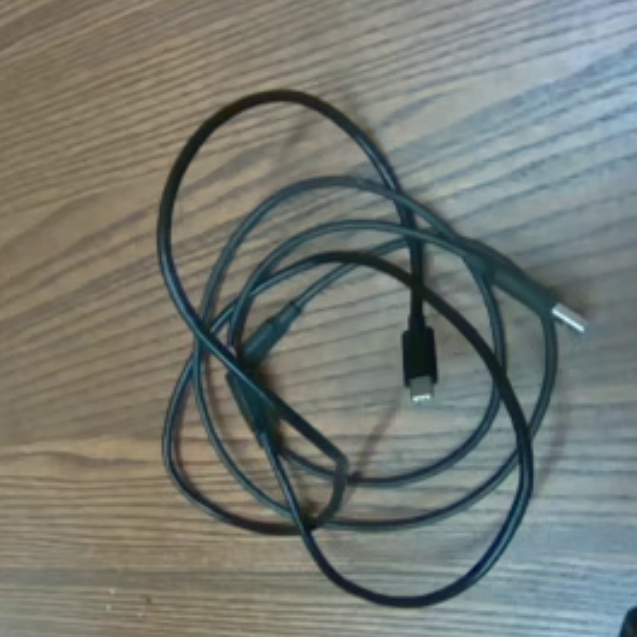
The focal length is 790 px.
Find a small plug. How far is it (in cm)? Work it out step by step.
Position in the image: (421, 363)
Edges: (417, 319), (422, 401)
Apparent size = sqrt((422 - 417)**2 + (401 - 319)**2) = 82 px
Actual size ~ 3.2 cm
Depth = focal length * actual size / apparent size = 790 * 3.2 / 82 = 30.8 cm
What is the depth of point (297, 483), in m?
0.358
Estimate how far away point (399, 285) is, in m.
0.319
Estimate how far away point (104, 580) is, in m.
0.423
